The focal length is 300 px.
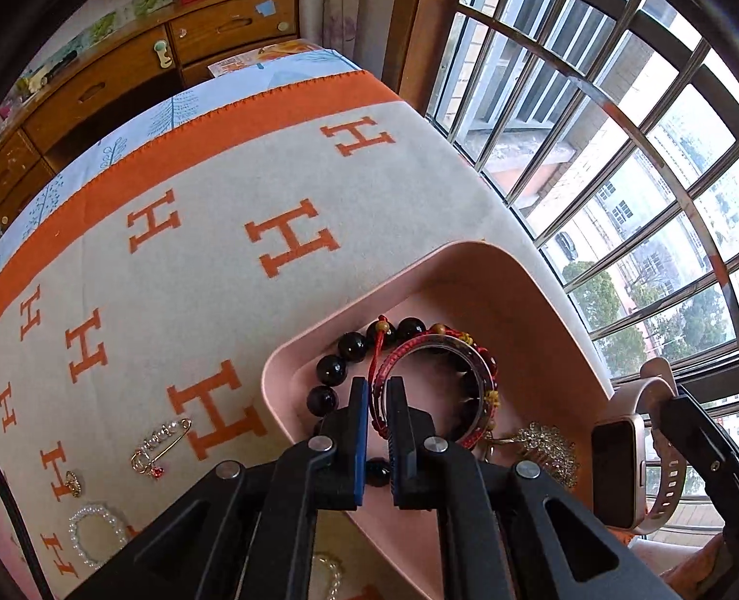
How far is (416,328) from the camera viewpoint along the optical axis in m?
0.146

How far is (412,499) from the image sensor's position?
6.1 centimetres

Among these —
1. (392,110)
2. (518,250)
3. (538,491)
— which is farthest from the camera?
(392,110)

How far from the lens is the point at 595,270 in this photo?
0.440m

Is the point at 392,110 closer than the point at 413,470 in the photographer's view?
No

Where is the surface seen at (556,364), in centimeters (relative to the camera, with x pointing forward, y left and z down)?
(13.4, -10.1, 3.4)

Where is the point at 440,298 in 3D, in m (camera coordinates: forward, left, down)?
(0.164, -0.040, -0.001)

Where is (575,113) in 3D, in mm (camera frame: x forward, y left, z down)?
(339, -348, -324)

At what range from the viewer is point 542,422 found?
0.453ft

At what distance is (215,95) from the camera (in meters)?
0.236

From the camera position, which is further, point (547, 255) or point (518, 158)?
point (518, 158)

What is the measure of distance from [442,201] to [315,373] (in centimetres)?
14.2

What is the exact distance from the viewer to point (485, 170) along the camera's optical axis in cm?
67.0

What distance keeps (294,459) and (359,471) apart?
18 mm

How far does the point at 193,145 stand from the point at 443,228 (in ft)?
0.731

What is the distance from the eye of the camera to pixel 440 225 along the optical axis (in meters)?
0.189

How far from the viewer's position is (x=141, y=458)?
0.384 feet

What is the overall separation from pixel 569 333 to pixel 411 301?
8.6 cm

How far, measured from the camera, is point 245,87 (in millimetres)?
242

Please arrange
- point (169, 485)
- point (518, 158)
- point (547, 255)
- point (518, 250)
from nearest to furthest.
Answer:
point (169, 485) < point (518, 250) < point (547, 255) < point (518, 158)

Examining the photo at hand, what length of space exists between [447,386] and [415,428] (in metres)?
0.070

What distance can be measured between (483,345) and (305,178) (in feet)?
0.524

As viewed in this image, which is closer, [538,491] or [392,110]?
[538,491]
